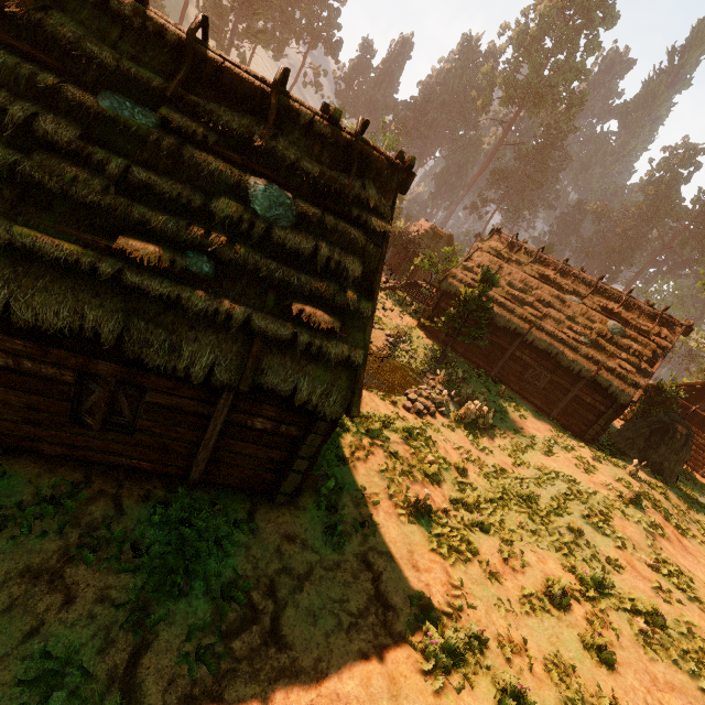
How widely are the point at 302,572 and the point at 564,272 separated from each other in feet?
76.5

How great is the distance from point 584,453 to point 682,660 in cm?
962

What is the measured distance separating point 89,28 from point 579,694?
47.5 feet

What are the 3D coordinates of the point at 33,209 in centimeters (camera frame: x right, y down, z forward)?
(-481, -215, 532)

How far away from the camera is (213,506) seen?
741 centimetres

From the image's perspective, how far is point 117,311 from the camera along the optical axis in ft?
17.9

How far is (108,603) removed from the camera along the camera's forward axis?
5.34 m

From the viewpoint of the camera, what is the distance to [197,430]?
7137 mm

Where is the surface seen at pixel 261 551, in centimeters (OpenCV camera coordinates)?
(-183, 400, 710)

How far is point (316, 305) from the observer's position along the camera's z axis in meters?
6.94

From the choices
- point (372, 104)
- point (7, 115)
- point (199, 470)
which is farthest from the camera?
point (372, 104)

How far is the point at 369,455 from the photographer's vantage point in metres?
10.9

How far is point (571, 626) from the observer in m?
7.64

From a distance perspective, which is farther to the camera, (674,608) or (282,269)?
(674,608)

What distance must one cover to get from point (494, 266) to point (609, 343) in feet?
26.5

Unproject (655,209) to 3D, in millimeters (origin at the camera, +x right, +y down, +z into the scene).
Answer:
(54616, -25672, 63438)

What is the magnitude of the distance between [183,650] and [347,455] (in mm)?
6114

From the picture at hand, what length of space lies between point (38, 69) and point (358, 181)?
226 inches

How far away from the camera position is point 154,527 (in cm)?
655

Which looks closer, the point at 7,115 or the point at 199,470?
the point at 7,115

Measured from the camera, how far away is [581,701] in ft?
19.6

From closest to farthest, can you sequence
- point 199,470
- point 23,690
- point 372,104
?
point 23,690
point 199,470
point 372,104

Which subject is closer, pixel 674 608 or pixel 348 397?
pixel 348 397
